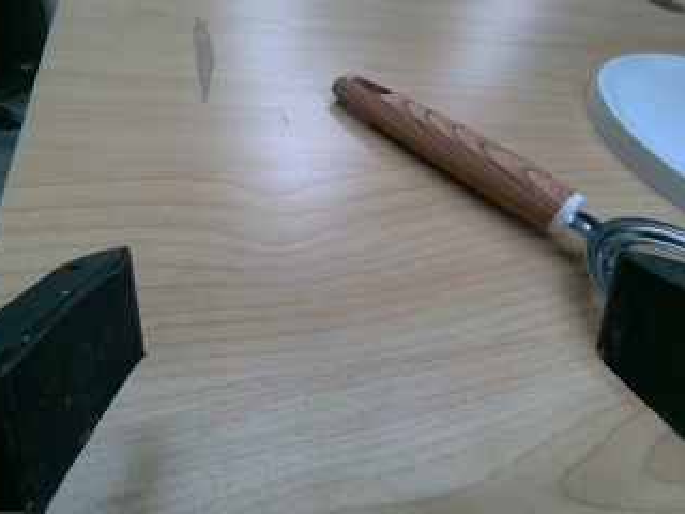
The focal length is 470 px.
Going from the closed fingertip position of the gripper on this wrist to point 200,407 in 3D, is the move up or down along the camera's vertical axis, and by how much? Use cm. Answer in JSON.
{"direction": "down", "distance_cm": 3.1}

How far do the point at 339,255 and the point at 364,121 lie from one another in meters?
0.09

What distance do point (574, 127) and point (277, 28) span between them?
6.98 inches

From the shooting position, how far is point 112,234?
0.483 ft

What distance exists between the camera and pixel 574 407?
13.8cm

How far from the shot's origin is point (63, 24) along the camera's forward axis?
0.23 metres

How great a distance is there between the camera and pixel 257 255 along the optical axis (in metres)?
0.15

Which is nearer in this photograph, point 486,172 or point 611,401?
point 611,401

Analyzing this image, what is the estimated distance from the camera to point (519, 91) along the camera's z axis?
275 millimetres

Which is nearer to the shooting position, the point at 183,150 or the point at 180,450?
the point at 180,450

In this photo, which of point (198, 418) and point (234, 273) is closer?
point (198, 418)

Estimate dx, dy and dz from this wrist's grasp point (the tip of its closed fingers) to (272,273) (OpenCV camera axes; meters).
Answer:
(-0.027, -0.002, 0.036)

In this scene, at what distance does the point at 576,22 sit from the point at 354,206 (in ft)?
1.08

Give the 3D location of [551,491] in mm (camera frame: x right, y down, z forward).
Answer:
(53, 60, 120)

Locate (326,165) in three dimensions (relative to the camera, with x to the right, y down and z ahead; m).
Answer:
(-0.007, -0.038, 0.192)

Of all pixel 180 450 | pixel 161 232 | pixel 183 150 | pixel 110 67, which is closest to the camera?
pixel 180 450

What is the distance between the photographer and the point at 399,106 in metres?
0.21

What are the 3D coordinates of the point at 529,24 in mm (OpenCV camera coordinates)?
(142, -177, 358)

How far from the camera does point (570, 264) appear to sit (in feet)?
0.59

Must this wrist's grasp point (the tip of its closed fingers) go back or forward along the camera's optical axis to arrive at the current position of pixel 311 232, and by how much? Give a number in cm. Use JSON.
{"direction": "forward", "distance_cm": 5.1}

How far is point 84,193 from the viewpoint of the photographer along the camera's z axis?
0.514 feet

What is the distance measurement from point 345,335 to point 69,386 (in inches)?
3.33

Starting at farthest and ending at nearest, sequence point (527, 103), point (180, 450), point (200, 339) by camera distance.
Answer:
point (527, 103) → point (200, 339) → point (180, 450)

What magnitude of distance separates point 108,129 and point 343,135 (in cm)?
9.8

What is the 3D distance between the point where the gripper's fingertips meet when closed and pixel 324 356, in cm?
3.0

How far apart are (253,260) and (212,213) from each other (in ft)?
0.08

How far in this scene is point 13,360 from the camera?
0.05m
